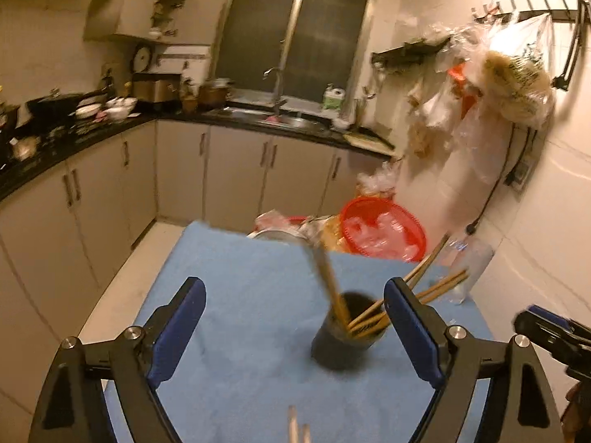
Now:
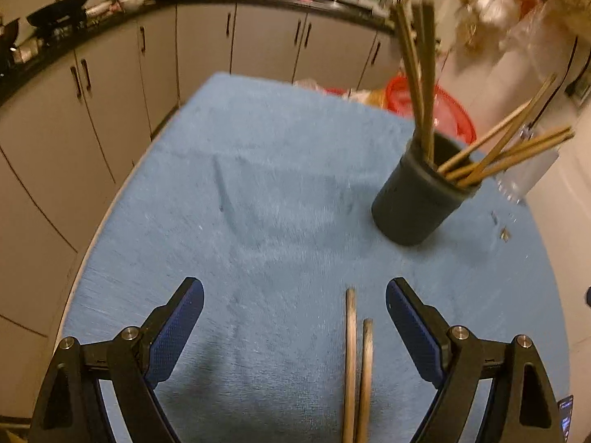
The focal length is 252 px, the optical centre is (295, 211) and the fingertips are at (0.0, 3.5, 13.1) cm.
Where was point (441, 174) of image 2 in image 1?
[351, 329]
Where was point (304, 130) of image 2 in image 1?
[260, 285]
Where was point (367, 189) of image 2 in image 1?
[308, 332]
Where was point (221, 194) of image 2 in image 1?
[199, 343]
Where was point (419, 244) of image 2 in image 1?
[351, 366]
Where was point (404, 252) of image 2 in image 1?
[337, 376]
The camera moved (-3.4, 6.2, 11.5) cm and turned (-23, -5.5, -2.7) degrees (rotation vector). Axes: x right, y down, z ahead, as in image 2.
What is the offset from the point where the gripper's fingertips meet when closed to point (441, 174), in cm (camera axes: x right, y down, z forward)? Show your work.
In image 1: (351, 329)
Lens distortion: too large to triangulate
Depth by eye: about 17.9 cm
Right of the camera: about 11.8 cm
Down from the camera: about -3.0 cm
From the fingertips = (right, down, depth) - fingertips = (11.8, -3.0, 17.9) - (0.0, 3.5, 13.1) = (11.8, -6.5, 4.8) cm
Is that point where the fingertips would close? no
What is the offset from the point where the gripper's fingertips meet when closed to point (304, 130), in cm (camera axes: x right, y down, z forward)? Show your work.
In image 1: (260, 285)
Lens distortion: too large to triangulate
Depth by eye: about 33.5 cm
Right of the camera: about 1.2 cm
Down from the camera: about -11.1 cm
From the fingertips = (right, down, depth) - fingertips = (1.2, -11.1, 33.5) - (0.0, 3.5, 13.1) = (1.2, -14.6, 20.4) cm
Is that point where the fingertips would close? no
